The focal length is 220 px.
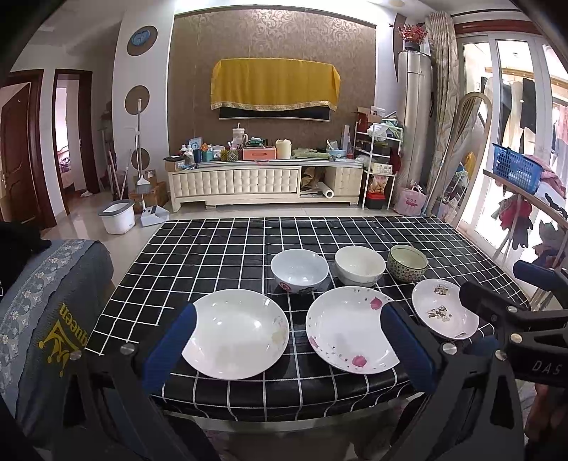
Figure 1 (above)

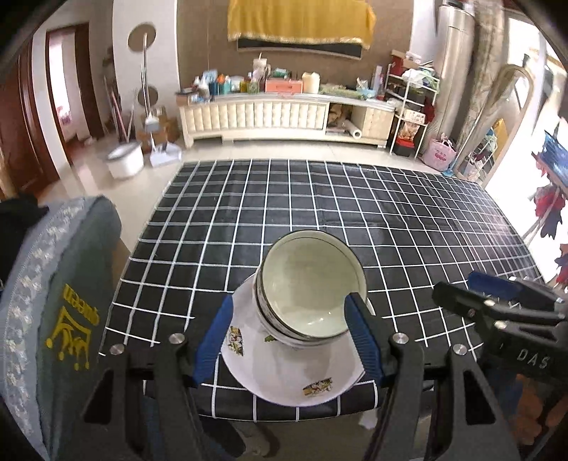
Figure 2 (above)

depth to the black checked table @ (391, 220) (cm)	44.2
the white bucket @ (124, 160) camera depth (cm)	115.7
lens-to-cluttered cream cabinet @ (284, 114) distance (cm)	147.5
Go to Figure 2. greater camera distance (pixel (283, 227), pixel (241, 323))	pixel (283, 227)
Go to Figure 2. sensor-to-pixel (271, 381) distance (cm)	20.9
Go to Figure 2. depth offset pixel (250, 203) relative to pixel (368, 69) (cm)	-97.6
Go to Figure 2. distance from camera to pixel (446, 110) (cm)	131.4
